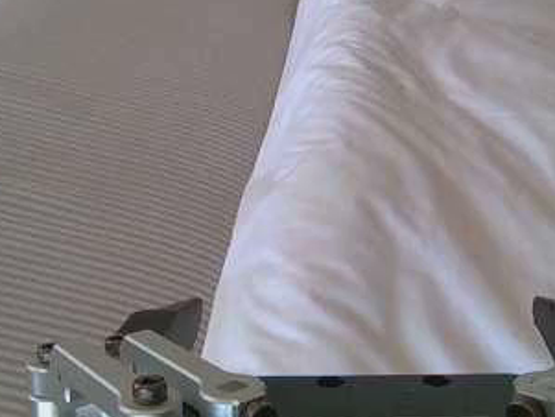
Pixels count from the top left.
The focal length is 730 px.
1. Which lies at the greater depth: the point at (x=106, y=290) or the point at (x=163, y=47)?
Measured from the camera, the farther of the point at (x=106, y=290) and the point at (x=163, y=47) is the point at (x=163, y=47).
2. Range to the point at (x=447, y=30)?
Measured from the camera, the point at (x=447, y=30) is 858 millimetres away.
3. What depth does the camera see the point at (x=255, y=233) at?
In this image, the depth of the point at (x=255, y=233) is roughly 642 millimetres.
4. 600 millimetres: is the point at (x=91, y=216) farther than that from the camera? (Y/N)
Y
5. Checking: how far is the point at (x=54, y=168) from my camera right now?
Measured from the camera, the point at (x=54, y=168) is 808 millimetres away.
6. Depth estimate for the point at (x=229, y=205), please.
Relative to the camera, the point at (x=229, y=205) sits at a depth of 821 millimetres.
